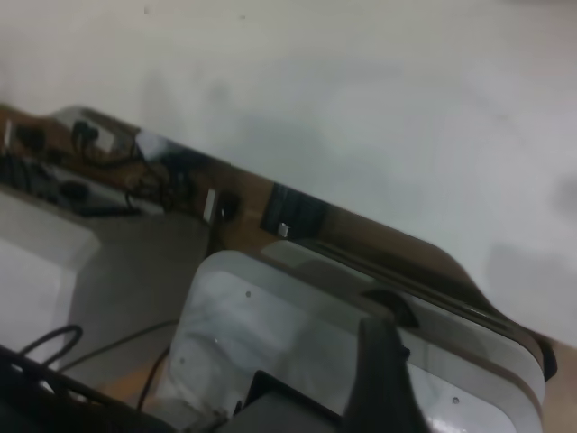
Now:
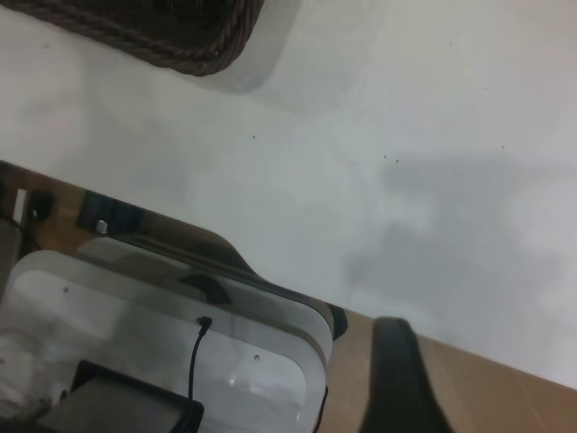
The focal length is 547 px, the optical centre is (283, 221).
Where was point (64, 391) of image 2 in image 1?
[239, 403]
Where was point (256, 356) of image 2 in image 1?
[455, 399]
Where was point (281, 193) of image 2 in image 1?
[541, 198]
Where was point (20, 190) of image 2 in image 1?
[210, 190]
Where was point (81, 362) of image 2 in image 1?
[258, 372]
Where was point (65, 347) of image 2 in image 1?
[243, 354]
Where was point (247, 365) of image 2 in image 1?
[444, 408]
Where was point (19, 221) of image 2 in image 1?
[208, 220]
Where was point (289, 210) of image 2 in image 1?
[553, 223]
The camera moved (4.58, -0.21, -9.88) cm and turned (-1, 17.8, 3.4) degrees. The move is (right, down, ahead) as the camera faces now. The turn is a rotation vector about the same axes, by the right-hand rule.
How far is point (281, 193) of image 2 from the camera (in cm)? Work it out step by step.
Same point in image 1: (541, 198)
Lens distortion: small
Without the rotation = (541, 198) rotated by (1, -17.8, -3.4) degrees = (353, 182)
Parallax in x = 353 - 281 = 72 px
Pixels from centre = 353 - 283 = 70 px
Depth = (focal length · move right - pixels from centre · move ahead) / parallax = (547 · 4.58 - 70 · (-9.88)) / 72 = (2505.26 - (-691.6)) / 72 = 3196.86 / 72 = 44.4 cm
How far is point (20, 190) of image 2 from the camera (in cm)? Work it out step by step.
Same point in image 1: (210, 190)
Lens distortion: small
Without the rotation = (210, 190) rotated by (1, -17.8, -3.4) degrees = (21, 187)
Parallax in y = 187 - 190 = -3 px, too small to triangulate
Depth ≈ 141.6 cm
